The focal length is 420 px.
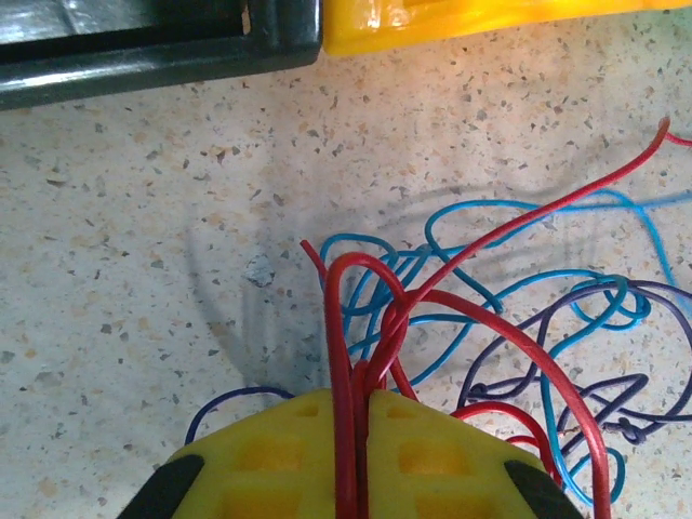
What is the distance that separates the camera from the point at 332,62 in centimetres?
11.9

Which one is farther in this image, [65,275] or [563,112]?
[563,112]

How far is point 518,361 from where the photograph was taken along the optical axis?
0.435 feet

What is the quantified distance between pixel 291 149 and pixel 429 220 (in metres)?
0.045

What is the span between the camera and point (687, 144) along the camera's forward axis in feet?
0.492

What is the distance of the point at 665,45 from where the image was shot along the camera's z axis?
151mm

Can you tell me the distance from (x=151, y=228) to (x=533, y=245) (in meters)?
0.113

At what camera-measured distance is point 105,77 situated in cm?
7.7

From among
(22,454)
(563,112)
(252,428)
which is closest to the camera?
(252,428)

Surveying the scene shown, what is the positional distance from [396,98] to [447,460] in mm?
97

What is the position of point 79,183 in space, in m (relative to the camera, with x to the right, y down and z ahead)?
(-0.065, -0.019, 0.102)

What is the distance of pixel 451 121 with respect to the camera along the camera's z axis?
128 millimetres

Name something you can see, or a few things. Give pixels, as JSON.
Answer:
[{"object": "red cable", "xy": [334, 325]}]

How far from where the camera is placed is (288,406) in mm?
81

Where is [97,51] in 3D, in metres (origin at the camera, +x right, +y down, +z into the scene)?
(-0.044, -0.037, 0.075)

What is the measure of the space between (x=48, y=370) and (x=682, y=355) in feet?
0.653

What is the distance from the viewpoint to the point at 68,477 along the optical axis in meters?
0.100

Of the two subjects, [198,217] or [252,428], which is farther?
[198,217]
